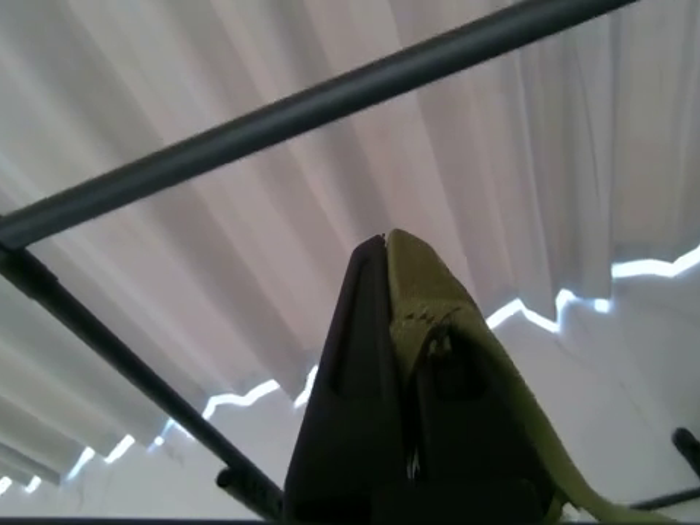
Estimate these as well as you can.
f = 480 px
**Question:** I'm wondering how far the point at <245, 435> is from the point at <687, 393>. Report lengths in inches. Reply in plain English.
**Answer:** Taking depth into account, the point at <687, 393> and the point at <245, 435> are 48.9 in apart.

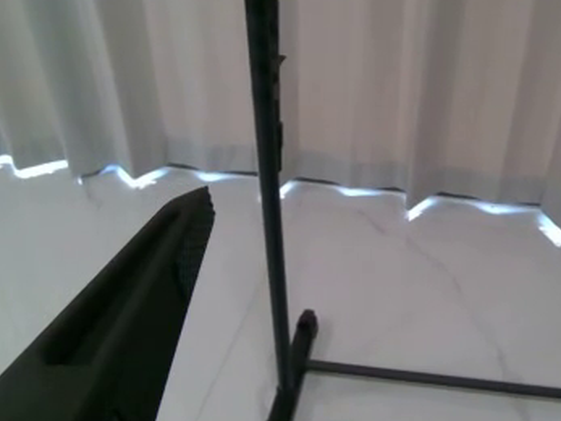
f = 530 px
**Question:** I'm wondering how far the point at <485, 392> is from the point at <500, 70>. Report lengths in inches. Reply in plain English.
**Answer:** Taking depth into account, the point at <500, 70> and the point at <485, 392> are 29.7 in apart.

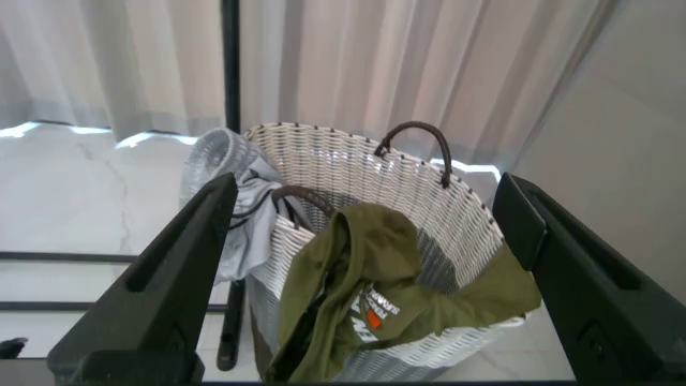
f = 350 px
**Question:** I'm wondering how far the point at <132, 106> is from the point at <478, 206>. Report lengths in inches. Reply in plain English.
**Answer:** Taking depth into account, the point at <478, 206> and the point at <132, 106> are 50.5 in apart.

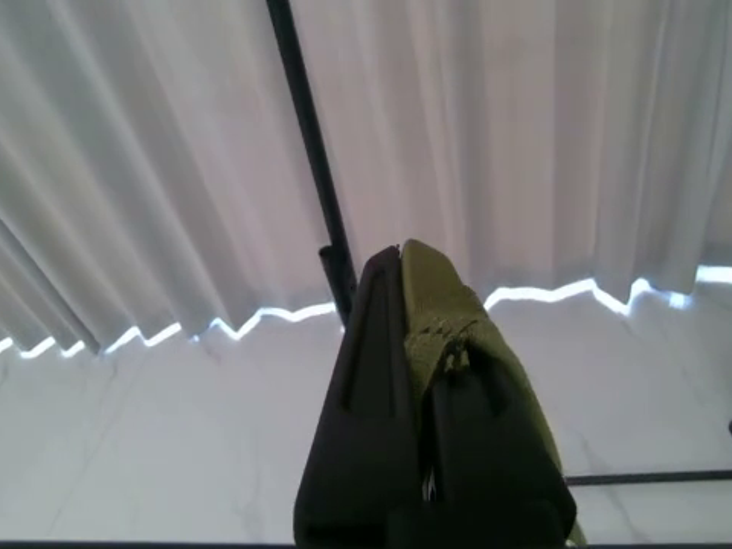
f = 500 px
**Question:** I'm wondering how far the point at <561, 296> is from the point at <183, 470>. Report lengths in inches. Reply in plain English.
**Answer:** Taking depth into account, the point at <183, 470> and the point at <561, 296> are 47.3 in apart.

